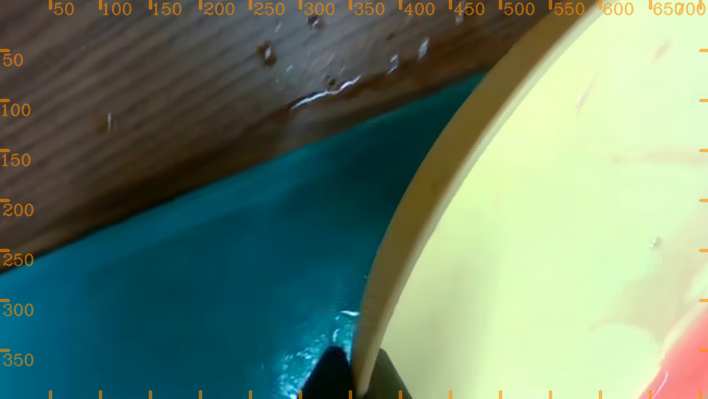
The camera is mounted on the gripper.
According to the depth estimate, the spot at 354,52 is 211 millimeters from the camera.
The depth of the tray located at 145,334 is 218 millimeters.
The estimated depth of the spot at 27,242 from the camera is 202 millimeters.
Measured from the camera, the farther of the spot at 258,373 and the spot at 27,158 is the spot at 258,373.
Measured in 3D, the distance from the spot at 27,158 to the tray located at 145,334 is 95 millimeters.
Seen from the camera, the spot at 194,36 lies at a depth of 197 millimeters.
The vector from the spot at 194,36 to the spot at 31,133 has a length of 81 millimeters.
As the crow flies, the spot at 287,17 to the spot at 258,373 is 175 millimeters.
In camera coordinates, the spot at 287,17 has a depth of 202 millimeters.
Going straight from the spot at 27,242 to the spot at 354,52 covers 172 millimeters.
